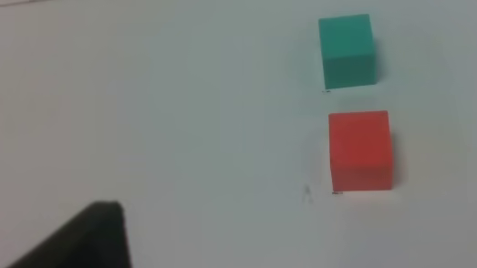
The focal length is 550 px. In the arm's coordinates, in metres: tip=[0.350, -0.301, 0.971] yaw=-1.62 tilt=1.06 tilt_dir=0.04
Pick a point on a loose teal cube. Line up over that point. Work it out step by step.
Loose teal cube: pixel (347, 50)
Going straight down, the gripper lands: below the image
Gap right in the image ≈ 0.007 m
Gap up in the image ≈ 0.213 m
Image right, in the arm's axes = (cos(yaw), sin(yaw)) = (cos(-1.62), sin(-1.62)) = (-0.049, -0.999)
Image up, in the arm's axes = (-sin(yaw), cos(yaw)) = (0.999, -0.049)
Move = gap right * image right + gap up * image up = 0.007 * (-0.049, -0.999) + 0.213 * (0.999, -0.049) = (0.212, -0.017) m
Target = tip + move = (0.350, -0.301) + (0.212, -0.017) = (0.562, -0.318) m
Length of the move = sqrt(0.212^2 + (-0.017)^2) = 0.213 m
Already lined up (within 0.02 m)? 0.213 >= 0.02, so no
